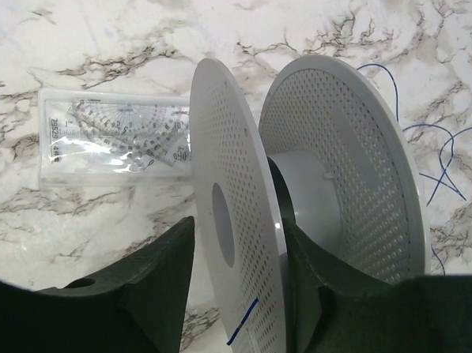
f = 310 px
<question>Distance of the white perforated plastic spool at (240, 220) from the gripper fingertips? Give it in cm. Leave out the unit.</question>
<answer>0.6</answer>
